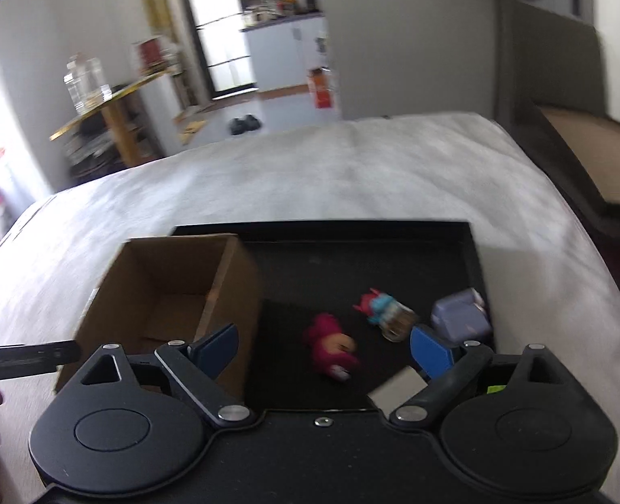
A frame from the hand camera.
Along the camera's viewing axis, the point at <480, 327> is 21.9 cm out.
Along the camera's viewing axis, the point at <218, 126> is 234.3 cm out.
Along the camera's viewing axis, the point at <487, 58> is 116.1 cm out.
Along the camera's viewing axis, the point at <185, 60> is 266.7 cm out.
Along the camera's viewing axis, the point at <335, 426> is 5.3 cm out.
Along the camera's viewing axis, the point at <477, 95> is 133.5 cm out.
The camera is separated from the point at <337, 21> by 116.3 cm.
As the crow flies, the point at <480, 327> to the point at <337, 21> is 153.2 cm.
